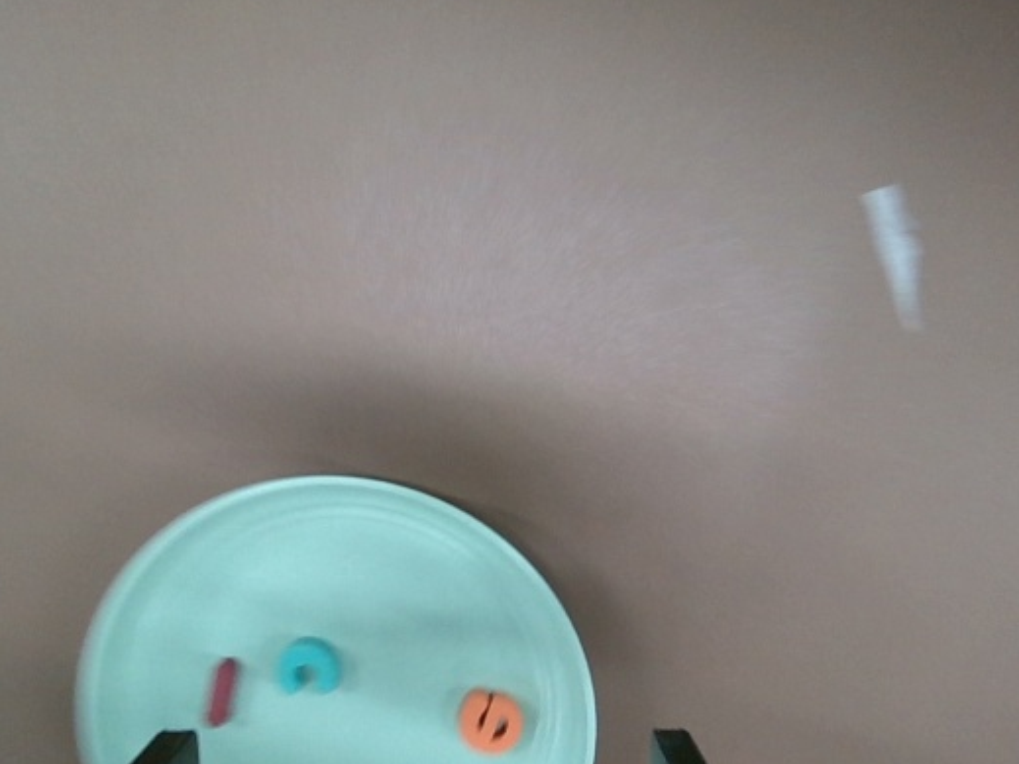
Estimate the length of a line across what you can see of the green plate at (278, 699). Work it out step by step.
Actual span ≈ 20.1 cm
Edges: (77, 699), (591, 699)
Span in pixels = 591 - 77 = 514 px
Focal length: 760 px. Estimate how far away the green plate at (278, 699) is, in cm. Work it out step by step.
Distance from the camera = focal length · actual span / span in pixels = 760 · 20.1 / 514 = 29.7 cm
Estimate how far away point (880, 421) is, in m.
0.294
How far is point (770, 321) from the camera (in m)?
0.290
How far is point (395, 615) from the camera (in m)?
0.307
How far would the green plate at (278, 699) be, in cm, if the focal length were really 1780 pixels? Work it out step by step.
Distance from the camera = focal length · actual span / span in pixels = 1780 · 20.1 / 514 = 69.6 cm
